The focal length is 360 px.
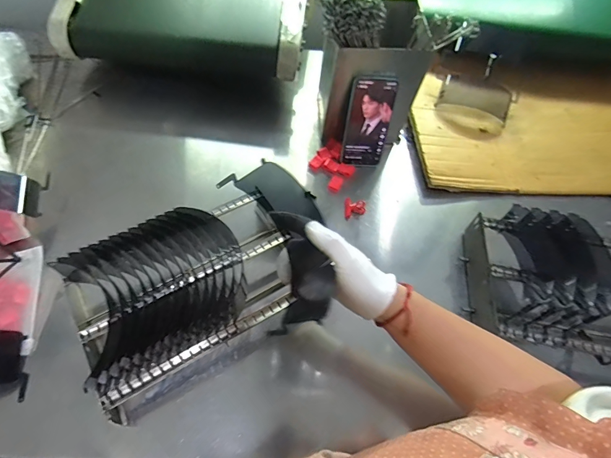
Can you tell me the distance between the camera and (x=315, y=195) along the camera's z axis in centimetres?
65.5

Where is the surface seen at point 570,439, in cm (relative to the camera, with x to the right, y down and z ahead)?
(16.5, 13.2, 24.2)

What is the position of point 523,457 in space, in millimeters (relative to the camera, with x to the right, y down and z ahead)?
(136, 144, 241)

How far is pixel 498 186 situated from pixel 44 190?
80.9 centimetres

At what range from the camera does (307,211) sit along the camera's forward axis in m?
0.667

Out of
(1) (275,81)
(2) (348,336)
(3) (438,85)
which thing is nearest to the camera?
(2) (348,336)

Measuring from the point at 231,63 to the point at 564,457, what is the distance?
0.692m

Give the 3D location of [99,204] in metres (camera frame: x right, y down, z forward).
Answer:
(-0.360, -0.043, 0.601)

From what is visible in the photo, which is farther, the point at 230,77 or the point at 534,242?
the point at 230,77

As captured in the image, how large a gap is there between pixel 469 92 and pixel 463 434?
0.724 metres

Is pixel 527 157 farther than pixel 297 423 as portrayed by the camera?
No

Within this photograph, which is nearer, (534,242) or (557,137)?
(534,242)

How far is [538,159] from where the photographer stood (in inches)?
30.11

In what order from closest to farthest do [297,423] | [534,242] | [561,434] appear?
[561,434] → [534,242] → [297,423]

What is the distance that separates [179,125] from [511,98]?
69.8cm

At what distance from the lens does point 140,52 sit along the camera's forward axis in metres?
0.679

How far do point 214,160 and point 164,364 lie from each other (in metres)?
0.374

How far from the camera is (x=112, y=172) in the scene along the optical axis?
1.981 ft

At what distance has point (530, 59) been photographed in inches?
37.54

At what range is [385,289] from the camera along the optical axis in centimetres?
36.9

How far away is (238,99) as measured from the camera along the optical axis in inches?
27.91

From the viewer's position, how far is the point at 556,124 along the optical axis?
81.9 centimetres

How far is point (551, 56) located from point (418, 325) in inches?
35.14
